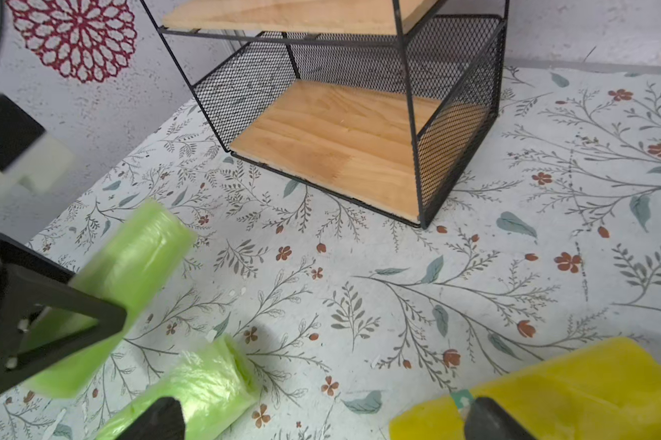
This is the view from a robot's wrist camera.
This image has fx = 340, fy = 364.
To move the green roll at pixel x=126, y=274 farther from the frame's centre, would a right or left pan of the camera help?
right
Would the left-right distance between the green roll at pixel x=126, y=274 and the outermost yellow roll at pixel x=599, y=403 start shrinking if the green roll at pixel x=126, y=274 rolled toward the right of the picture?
yes
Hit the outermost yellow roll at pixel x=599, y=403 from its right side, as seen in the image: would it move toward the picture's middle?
yes
